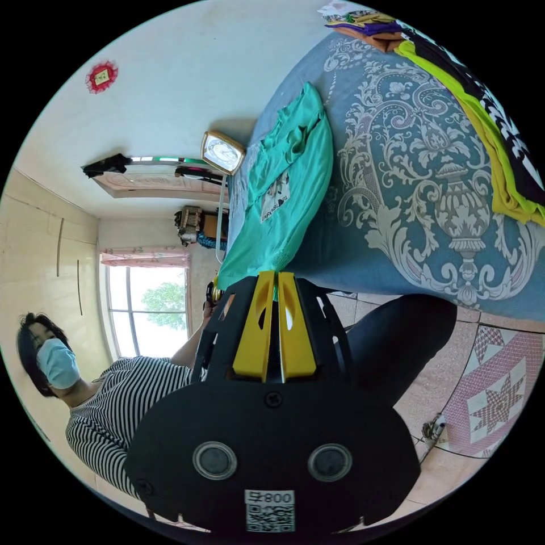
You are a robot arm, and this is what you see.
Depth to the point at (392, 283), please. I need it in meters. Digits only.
0.23
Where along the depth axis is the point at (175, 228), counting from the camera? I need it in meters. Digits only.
3.58
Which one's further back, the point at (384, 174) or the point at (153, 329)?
point at (153, 329)
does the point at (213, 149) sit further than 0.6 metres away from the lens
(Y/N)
Y
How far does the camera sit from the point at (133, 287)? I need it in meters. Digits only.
3.45
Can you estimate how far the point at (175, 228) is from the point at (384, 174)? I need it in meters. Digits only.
4.51
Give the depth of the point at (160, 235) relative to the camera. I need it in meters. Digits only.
3.45
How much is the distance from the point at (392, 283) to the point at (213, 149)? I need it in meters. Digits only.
1.88
